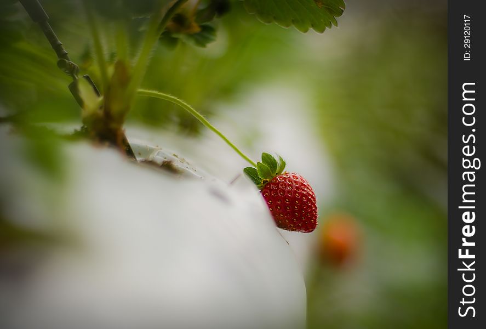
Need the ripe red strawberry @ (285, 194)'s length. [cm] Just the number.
4.1
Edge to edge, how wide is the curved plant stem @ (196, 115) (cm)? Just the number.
0.2
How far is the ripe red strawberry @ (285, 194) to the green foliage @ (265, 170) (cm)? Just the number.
1.5
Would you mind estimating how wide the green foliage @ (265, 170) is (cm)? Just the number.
1.8
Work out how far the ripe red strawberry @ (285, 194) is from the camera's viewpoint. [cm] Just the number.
31.7
